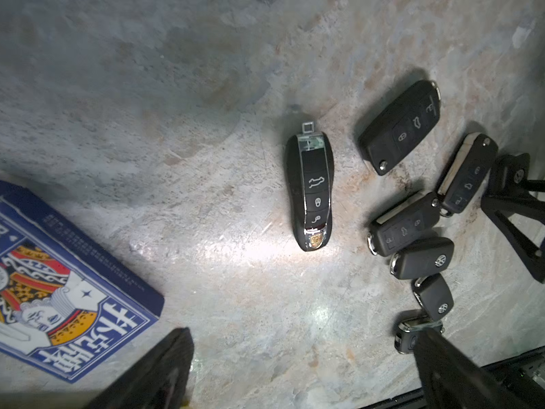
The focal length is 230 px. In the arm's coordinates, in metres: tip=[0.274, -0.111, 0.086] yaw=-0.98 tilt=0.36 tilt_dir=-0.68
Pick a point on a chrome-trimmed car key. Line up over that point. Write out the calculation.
Chrome-trimmed car key: pixel (474, 159)
Spot straight below the gripper: (264, 244)
Error right in the picture: about 0.172 m
Error up in the picture: about 0.048 m
Picture right, in the arm's axes = (cos(yaw), sin(yaw)) = (cos(-0.98), sin(-0.98)) = (0.557, -0.830)
Picture up, in the arm's axes = (-sin(yaw), cos(yaw)) = (0.830, 0.557)
Move = error right * picture right + error up * picture up = 0.172 * (0.557, -0.830) + 0.048 * (0.830, 0.557) = (0.136, -0.116) m
New position = tip + move = (0.274, -0.111) + (0.136, -0.116) = (0.410, -0.227) m
Distance to move = sqrt(0.136^2 + (-0.116)^2) = 0.179 m
Lined up to begin with (within 0.02 m)? 0.179 >= 0.02, so no
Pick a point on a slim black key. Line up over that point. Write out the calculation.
Slim black key: pixel (424, 259)
Spot straight below the gripper: (264, 244)
Error right in the picture: about 0.139 m
Error up in the picture: about -0.035 m
Picture right, in the arm's axes = (cos(yaw), sin(yaw)) = (cos(-0.98), sin(-0.98)) = (0.557, -0.830)
Picture up, in the arm's axes = (-sin(yaw), cos(yaw)) = (0.830, 0.557)
Move = error right * picture right + error up * picture up = 0.139 * (0.557, -0.830) + (-0.035) * (0.830, 0.557) = (0.048, -0.135) m
New position = tip + move = (0.274, -0.111) + (0.048, -0.135) = (0.322, -0.246) m
Distance to move = sqrt(0.048^2 + (-0.135)^2) = 0.143 m
Lined up to begin with (within 0.02 m)? 0.143 >= 0.02, so no
